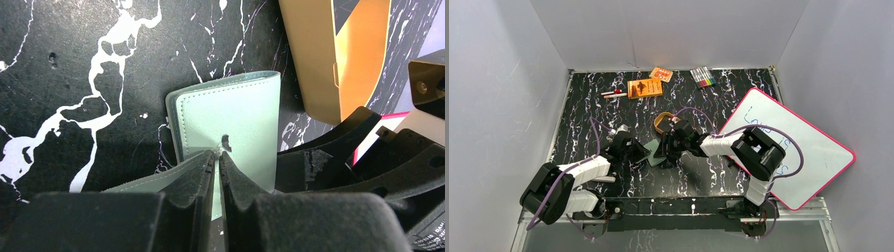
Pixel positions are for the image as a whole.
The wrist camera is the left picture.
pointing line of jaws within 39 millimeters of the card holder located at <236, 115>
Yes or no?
Yes

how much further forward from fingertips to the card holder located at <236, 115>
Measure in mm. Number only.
18

